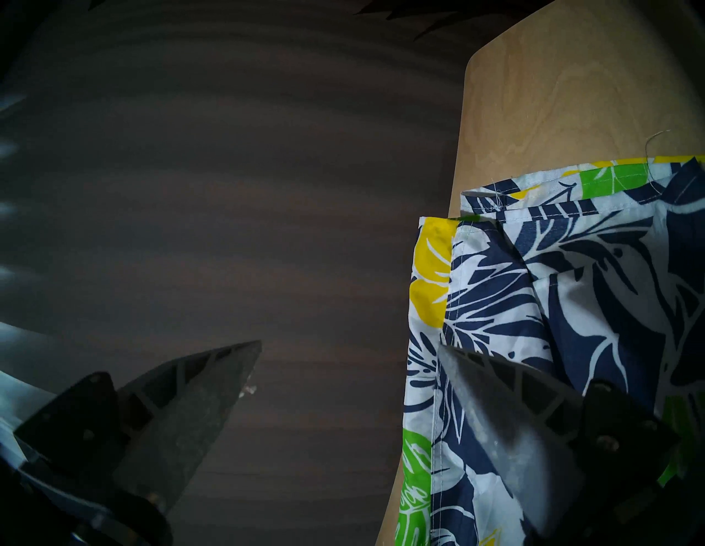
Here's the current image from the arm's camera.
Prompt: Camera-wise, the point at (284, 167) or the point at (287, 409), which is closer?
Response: the point at (284, 167)

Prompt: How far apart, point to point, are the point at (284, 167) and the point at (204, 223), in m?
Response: 0.259 m

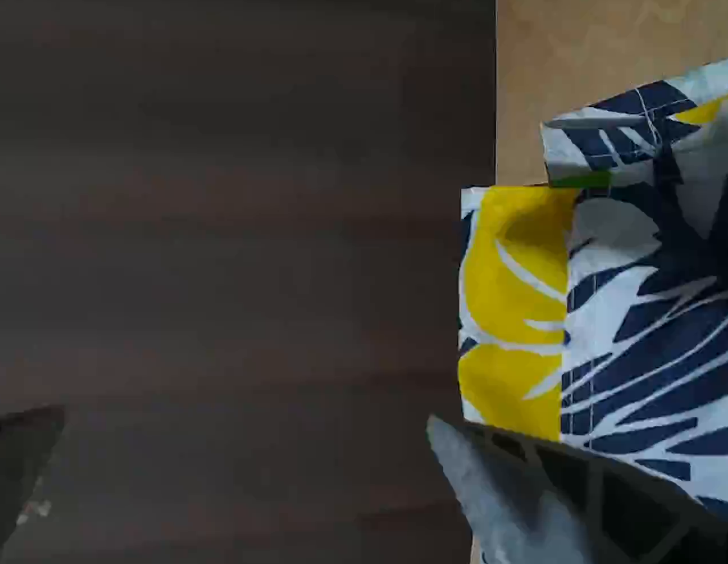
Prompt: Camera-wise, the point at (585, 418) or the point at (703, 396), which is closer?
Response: the point at (703, 396)

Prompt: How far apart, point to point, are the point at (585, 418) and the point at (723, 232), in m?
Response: 0.075 m

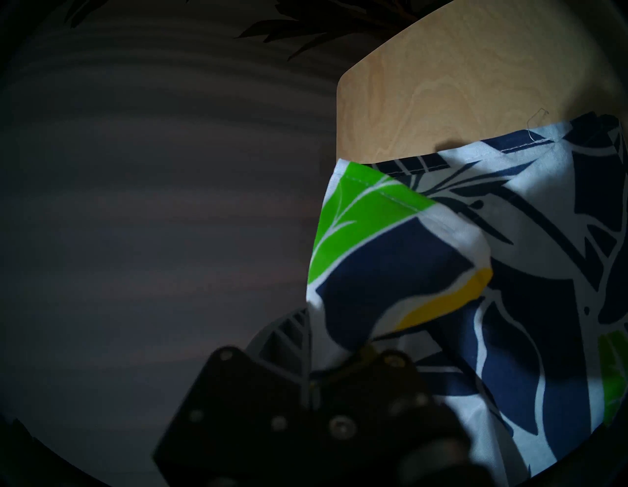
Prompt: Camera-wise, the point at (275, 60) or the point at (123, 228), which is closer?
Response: the point at (123, 228)

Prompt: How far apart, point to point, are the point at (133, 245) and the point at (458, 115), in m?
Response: 0.752 m

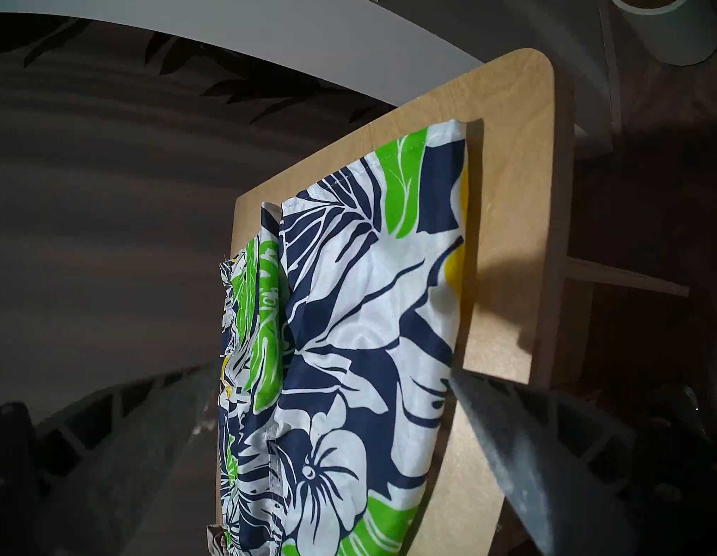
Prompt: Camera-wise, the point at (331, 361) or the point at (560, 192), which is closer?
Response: the point at (560, 192)

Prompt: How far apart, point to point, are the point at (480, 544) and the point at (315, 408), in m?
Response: 0.172 m

